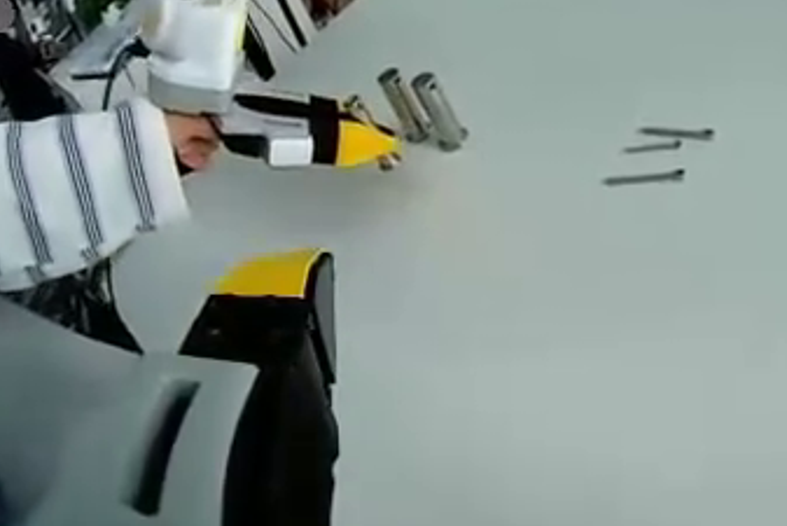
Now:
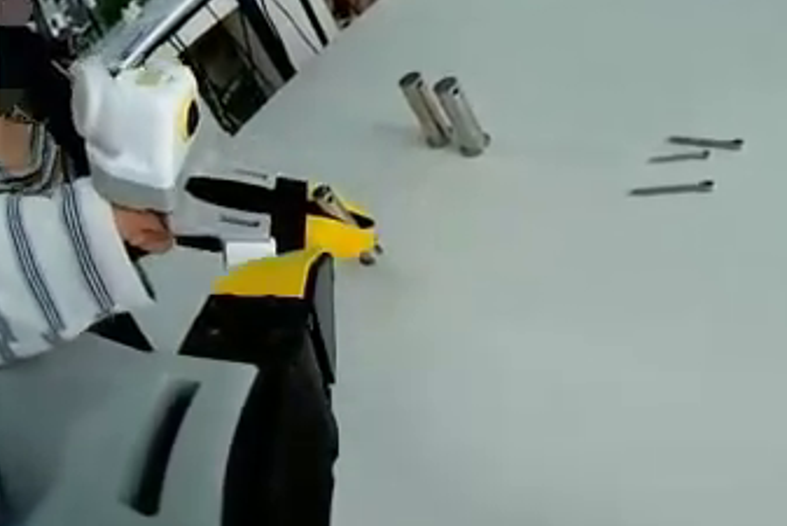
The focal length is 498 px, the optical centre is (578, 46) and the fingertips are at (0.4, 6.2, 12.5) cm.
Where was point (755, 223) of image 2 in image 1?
[731, 216]
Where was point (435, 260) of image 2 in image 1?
[417, 257]
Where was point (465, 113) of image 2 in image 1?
[443, 107]
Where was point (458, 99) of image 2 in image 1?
[436, 94]
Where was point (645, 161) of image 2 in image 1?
[618, 152]
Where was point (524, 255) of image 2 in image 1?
[502, 249]
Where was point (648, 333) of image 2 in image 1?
[625, 322]
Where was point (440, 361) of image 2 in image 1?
[425, 356]
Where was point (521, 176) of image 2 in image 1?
[498, 171]
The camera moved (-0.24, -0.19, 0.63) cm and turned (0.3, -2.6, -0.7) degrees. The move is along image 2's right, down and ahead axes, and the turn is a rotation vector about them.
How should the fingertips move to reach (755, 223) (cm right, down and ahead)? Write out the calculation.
In image 1: (731, 216)
Lens distortion: too large to triangulate
Depth by eye ~ 26.2 cm
Right of the camera ~ 10.2 cm
Down from the camera ~ 10.2 cm
From the fingertips = (right, down, depth) - fingertips = (10.2, 10.2, 26.2) - (0.4, 6.2, 12.5) = (9.8, 4.0, 13.7) cm
Between the fingers? no
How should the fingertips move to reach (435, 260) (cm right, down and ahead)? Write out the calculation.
In image 1: (417, 257)
Lens distortion: too large to triangulate
Depth by eye ~ 29.7 cm
Right of the camera ~ -9.4 cm
Down from the camera ~ 14.1 cm
From the fingertips = (right, down, depth) - fingertips = (-9.4, 14.1, 29.7) - (0.4, 6.2, 12.5) = (-9.8, 7.9, 17.2) cm
Between the fingers? no
